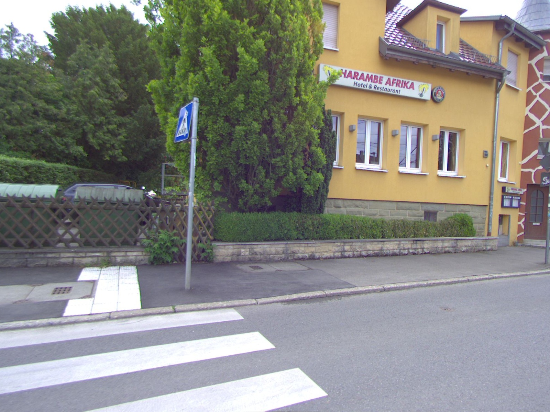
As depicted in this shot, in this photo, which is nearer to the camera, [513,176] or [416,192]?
[416,192]

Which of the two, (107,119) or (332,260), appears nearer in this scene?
(332,260)

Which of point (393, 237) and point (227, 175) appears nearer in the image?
point (227, 175)

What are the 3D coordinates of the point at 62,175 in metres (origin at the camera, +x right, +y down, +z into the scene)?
(-10.30, -1.41, 16.76)

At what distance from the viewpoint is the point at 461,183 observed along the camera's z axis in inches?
464

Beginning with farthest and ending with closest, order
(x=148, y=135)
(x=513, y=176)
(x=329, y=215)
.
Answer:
(x=148, y=135) → (x=513, y=176) → (x=329, y=215)

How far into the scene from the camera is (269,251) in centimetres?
801

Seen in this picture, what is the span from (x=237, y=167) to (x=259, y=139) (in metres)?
0.81

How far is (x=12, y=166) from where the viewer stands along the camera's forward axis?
14.0 metres

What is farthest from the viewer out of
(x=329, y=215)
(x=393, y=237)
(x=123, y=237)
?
(x=393, y=237)

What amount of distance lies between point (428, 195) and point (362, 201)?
2557 millimetres

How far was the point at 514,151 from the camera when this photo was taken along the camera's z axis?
520 inches

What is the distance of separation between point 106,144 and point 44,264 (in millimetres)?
15006

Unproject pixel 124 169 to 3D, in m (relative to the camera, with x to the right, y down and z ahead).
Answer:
(-9.71, -2.25, 22.24)

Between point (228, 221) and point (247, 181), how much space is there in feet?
3.45

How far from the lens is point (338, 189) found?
408 inches

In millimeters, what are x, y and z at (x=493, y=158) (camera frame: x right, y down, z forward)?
(8125, -1711, 12353)

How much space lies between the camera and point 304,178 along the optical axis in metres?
8.31

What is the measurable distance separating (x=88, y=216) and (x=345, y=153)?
23.4 feet

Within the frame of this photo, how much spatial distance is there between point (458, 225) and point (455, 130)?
3.30 m

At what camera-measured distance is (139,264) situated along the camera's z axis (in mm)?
6650

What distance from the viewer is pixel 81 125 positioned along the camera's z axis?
1820 centimetres

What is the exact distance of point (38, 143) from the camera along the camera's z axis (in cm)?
1669
